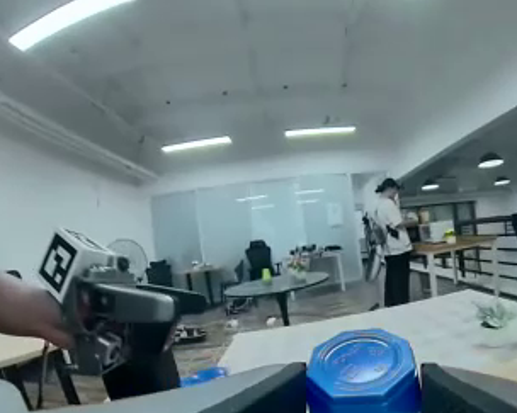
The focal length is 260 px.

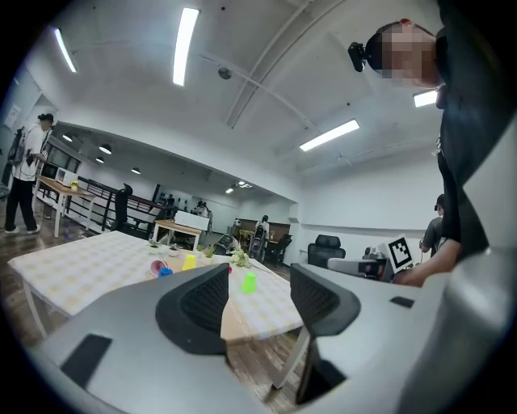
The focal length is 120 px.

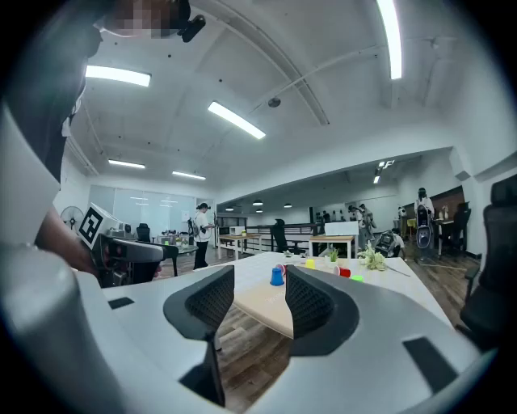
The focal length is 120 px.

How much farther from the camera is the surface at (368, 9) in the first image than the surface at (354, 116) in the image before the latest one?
0.88 m.
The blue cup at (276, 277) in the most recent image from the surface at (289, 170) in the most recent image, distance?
~3.12 m.
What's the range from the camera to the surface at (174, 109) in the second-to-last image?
~2.13 m.
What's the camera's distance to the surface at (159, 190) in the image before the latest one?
~5.00 m.
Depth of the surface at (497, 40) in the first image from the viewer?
~1.79 m.
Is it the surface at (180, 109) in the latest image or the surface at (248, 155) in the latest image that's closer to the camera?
The surface at (180, 109) in the latest image.
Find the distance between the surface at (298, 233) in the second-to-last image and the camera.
~3.71 m.
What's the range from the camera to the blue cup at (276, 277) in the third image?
~0.55 m.
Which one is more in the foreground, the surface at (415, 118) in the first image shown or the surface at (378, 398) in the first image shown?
The surface at (378, 398) in the first image shown.
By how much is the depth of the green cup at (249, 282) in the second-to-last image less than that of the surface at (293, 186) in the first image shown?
4.85 m.
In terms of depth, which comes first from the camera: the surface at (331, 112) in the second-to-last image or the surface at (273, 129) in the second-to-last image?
The surface at (331, 112) in the second-to-last image.
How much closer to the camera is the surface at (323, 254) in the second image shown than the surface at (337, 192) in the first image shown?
3.72 m.
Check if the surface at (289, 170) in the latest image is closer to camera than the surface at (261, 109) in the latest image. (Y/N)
N.
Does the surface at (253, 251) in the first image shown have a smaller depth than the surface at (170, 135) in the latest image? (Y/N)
N.
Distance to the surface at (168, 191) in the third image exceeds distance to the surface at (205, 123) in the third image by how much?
~1.46 m.
